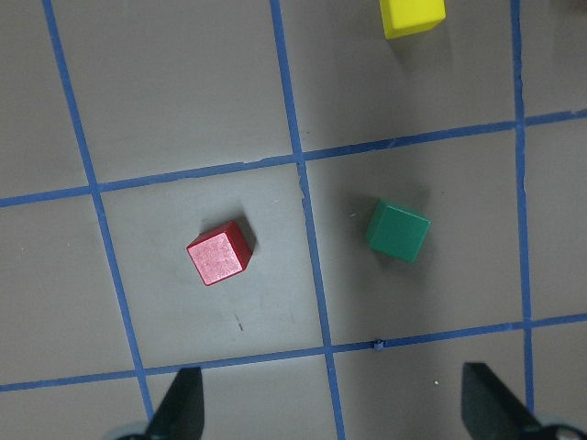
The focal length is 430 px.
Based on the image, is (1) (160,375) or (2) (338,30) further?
(1) (160,375)

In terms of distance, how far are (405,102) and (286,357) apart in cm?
33.2

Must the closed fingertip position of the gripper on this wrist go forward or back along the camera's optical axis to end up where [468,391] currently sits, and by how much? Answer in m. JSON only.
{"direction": "back", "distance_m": 0.020}

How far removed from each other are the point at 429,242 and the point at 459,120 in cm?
13.9

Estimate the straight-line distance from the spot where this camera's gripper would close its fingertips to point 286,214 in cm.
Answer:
33.6

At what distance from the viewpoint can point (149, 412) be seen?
553mm

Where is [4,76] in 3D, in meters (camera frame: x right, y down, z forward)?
(-0.321, -0.160, 0.465)

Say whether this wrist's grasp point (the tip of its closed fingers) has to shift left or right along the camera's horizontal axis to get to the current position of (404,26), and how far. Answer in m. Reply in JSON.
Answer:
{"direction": "right", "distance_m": 0.089}

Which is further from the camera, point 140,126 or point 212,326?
point 212,326

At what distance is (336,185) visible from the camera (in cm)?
48.0

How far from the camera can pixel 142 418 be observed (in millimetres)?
555

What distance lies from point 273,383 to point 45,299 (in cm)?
30.1

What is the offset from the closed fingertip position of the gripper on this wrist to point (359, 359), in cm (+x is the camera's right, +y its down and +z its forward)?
(6.6, 11.4, 36.7)

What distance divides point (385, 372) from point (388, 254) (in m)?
0.175

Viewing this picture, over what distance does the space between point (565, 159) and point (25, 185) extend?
61.0 centimetres

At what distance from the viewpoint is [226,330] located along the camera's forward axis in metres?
0.524

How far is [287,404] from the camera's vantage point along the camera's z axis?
1.785ft

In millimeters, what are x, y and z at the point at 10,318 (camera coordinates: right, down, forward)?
(-356, 121, 529)

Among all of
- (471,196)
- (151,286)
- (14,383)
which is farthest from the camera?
(14,383)

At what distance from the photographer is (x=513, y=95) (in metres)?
0.452

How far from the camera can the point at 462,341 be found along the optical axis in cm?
51.7

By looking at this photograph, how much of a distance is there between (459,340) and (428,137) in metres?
0.249

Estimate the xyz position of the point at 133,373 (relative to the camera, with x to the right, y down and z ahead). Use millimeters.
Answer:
(-207, 193, 541)

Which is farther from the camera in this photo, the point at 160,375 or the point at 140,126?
the point at 160,375

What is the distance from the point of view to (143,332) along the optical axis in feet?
1.733

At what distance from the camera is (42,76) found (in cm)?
46.4

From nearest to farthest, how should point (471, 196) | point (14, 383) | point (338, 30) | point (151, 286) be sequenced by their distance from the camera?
point (338, 30) → point (471, 196) → point (151, 286) → point (14, 383)
